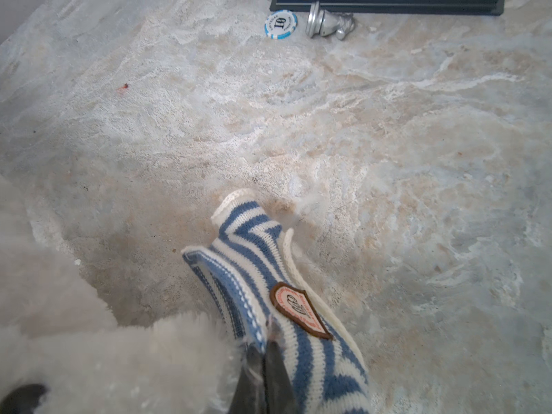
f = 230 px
which of point (273, 37) and point (419, 351) does the camera see from farther away
=> Seen from the camera, of point (273, 37) and point (419, 351) the further one is point (273, 37).
which of point (140, 175) and point (73, 116) does the camera see from farther away
=> Seen from the camera, of point (140, 175) and point (73, 116) the further one is point (73, 116).
which of point (413, 131) and point (512, 345) does the camera see from farther away
=> Seen from the camera, of point (413, 131) and point (512, 345) the further one is point (413, 131).
